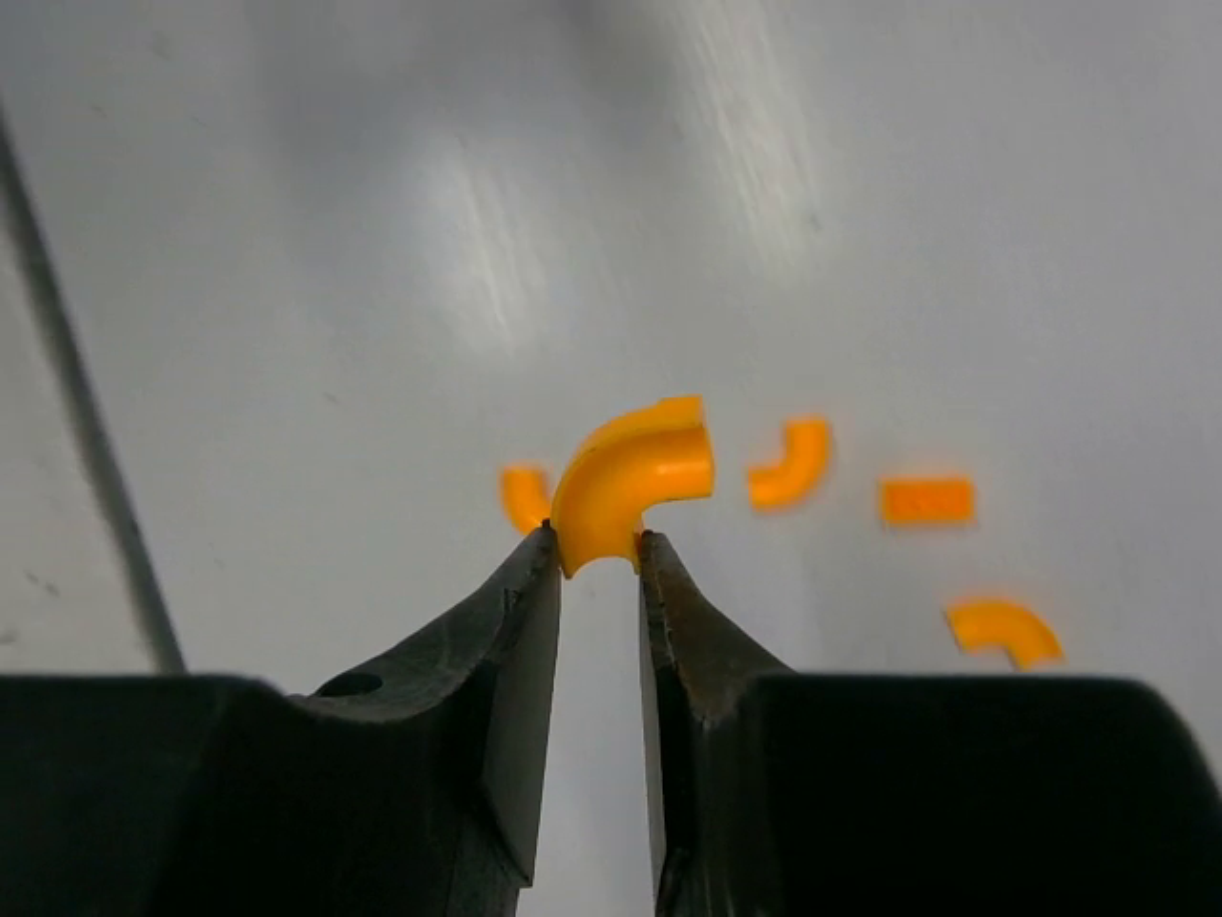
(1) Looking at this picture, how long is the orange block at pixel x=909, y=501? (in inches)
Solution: 1.3
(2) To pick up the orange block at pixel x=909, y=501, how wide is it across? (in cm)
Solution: 1.7
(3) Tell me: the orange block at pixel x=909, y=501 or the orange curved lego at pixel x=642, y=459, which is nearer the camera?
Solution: orange curved lego
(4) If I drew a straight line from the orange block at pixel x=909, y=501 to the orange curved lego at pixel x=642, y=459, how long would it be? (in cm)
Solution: 17.5
